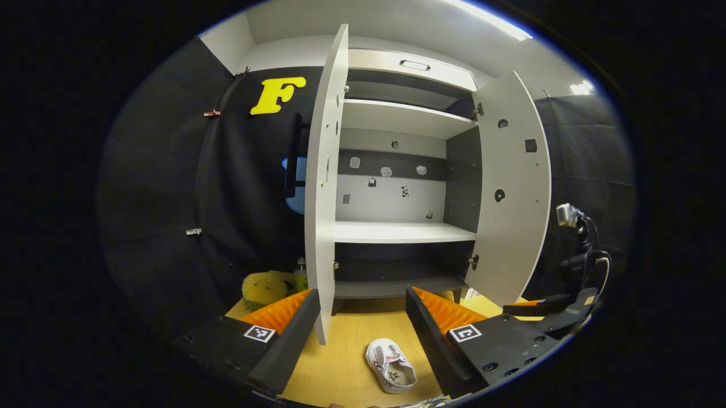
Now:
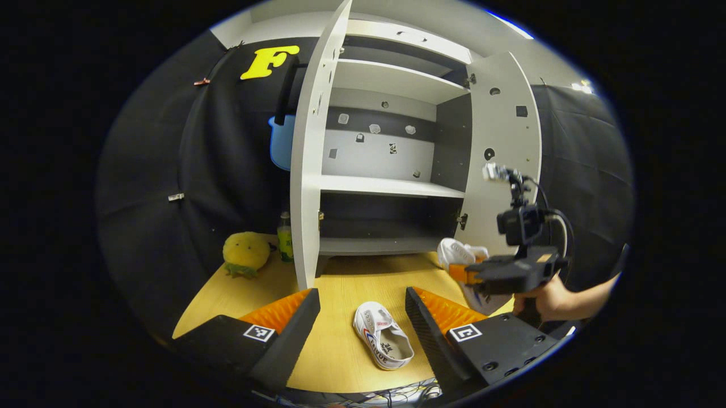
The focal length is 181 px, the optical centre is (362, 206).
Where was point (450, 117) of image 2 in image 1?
[459, 152]
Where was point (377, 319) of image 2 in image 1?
[387, 353]
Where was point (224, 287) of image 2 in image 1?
hidden
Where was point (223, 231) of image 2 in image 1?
[241, 267]
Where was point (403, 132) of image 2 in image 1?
[414, 174]
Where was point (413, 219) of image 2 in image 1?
[427, 257]
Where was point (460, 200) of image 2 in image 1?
[472, 242]
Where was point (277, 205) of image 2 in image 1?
[293, 246]
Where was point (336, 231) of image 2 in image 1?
[350, 275]
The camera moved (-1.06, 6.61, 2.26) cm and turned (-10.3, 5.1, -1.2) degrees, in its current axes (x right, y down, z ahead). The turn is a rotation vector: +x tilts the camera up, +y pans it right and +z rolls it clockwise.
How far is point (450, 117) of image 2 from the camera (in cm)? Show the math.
Same point in image 1: (459, 152)
Lens distortion: too large to triangulate
Estimated depth ≈ 58.5 cm
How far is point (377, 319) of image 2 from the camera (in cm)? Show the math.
Same point in image 1: (387, 353)
Lens distortion: too large to triangulate
Estimated depth ≈ 31.5 cm
